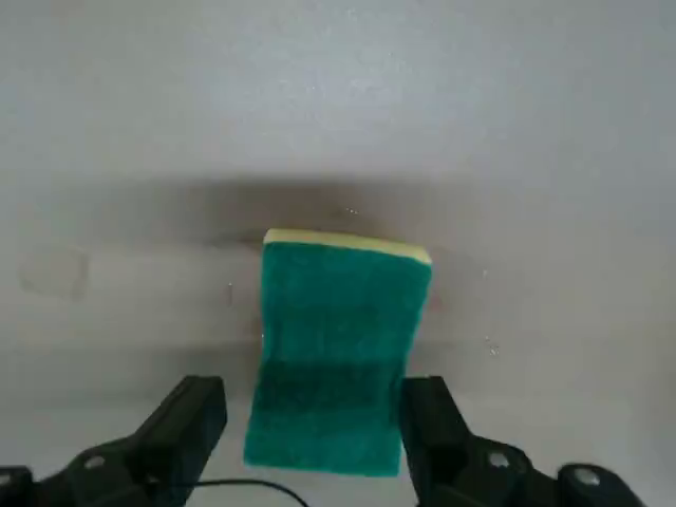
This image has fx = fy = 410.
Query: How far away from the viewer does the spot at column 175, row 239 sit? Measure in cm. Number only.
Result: 18.1
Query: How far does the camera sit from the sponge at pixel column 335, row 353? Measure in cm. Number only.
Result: 16.9
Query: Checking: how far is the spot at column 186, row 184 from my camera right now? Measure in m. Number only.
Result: 0.175
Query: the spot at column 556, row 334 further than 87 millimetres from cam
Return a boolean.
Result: true
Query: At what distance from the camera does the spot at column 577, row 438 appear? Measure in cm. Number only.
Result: 21.9
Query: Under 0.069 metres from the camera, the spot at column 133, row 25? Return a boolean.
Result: false
